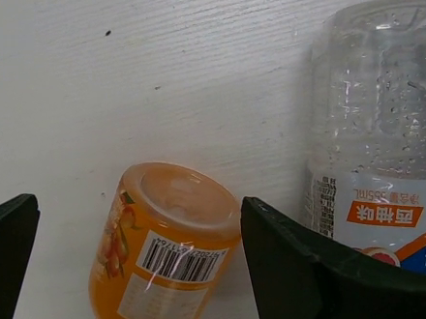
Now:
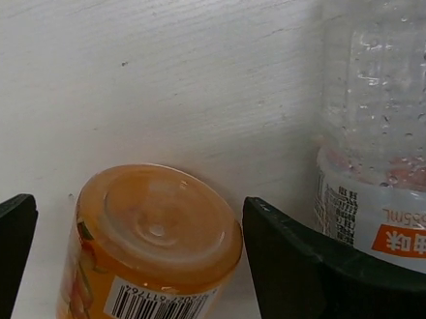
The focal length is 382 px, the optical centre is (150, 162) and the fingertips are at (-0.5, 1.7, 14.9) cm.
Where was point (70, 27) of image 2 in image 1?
[116, 57]
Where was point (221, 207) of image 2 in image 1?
[228, 197]
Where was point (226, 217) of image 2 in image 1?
[232, 204]
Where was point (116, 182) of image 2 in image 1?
[149, 171]
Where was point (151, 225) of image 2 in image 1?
[174, 206]
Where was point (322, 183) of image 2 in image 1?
[311, 181]
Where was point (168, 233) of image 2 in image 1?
[187, 212]
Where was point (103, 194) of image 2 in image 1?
[140, 176]
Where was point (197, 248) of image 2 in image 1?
[210, 221]
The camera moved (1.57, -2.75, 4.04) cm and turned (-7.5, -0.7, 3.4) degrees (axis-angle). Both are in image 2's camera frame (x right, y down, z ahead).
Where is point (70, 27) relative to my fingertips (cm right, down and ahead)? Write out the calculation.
In image 1: (116, 57)
Lens distortion: small
With the camera's turn undone = (116, 57) rotated by (7.5, 0.7, -3.4) degrees = (111, 3)
Parallax in x = 111 - 70 = 41 px
Pixels from centre = 111 - 150 = -39 px
Depth = (focal length * move right - pixels from centre * move ahead) / parallax = (382 * 1.57 - (-39) * 4.04) / 41 = (599.74 - (-157.56)) / 41 = 757.3 / 41 = 18.5 cm
Right of the camera = (x - centre x) * depth / focal length = (70 - 150) * 18.5 / 382 = -3.9 cm
Down from the camera = (y - centre y) * depth / focal length = (27 - 162) * 18.5 / 382 = -6.5 cm
Offset = (right, down, depth) - fingertips = (-3.9, -6.5, 18.5) - (-0.5, 1.7, 14.9) = (-3.4, -8.2, 3.6) cm
If I closed now, would that point be between the fingertips? no
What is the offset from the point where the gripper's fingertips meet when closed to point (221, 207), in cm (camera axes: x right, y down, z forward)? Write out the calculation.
In image 1: (228, 197)
Lens distortion: small
With the camera's turn undone = (228, 197) rotated by (7.5, 0.7, -3.4) degrees = (233, 142)
Parallax in y = 142 - 207 = -65 px
Pixels from centre = 142 - 162 = -20 px
Depth = (focal length * move down - pixels from centre * move ahead) / parallax = (382 * (-2.75) - (-20) * 4.04) / (-65) = (-1050.5 - (-80.8)) / (-65) = -969.7 / (-65) = 14.9 cm
Right of the camera = (x - centre x) * depth / focal length = (221 - 150) * 14.9 / 382 = 2.8 cm
Down from the camera = (y - centre y) * depth / focal length = (207 - 162) * 14.9 / 382 = 1.8 cm
Offset = (right, down, depth) - fingertips = (2.8, 1.8, 14.9) - (-0.5, 1.7, 14.9) = (3.3, 0.1, 0.0) cm
If I closed now, would that point be between the fingertips? maybe
